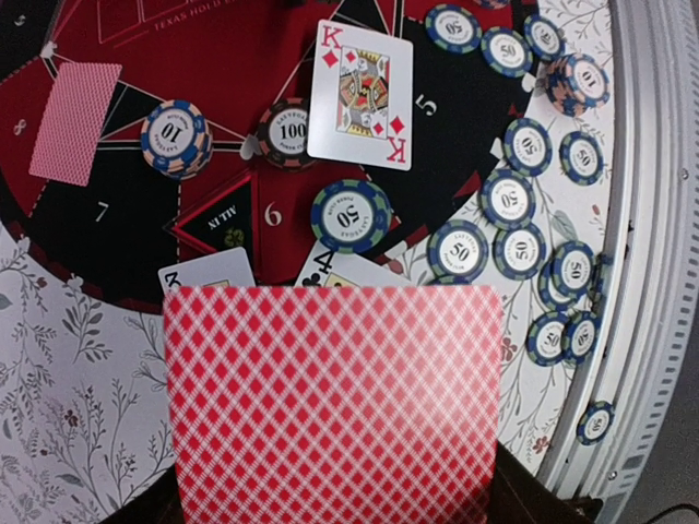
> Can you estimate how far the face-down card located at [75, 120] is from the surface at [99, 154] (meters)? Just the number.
0.037
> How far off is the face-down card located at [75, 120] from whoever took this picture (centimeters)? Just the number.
20.1
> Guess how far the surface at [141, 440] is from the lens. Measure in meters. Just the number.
0.220
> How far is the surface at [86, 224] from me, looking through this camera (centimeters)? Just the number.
20.7
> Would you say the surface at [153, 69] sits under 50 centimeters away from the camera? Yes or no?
yes
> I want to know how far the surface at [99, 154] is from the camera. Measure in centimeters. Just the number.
20.4
